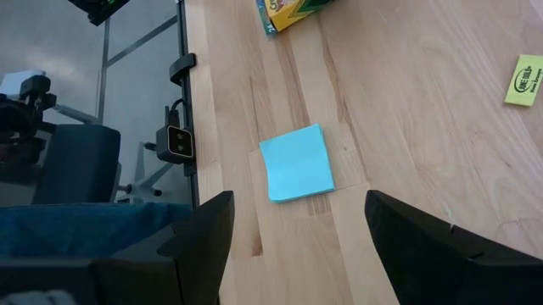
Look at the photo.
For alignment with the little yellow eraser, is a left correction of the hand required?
no
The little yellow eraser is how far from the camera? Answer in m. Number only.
0.239
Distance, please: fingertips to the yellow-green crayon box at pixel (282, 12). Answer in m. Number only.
0.322
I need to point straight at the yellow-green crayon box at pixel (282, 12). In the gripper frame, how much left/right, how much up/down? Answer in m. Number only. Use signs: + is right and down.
0.001, -0.104
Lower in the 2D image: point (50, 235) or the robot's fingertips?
point (50, 235)
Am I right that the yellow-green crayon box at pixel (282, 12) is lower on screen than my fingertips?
no
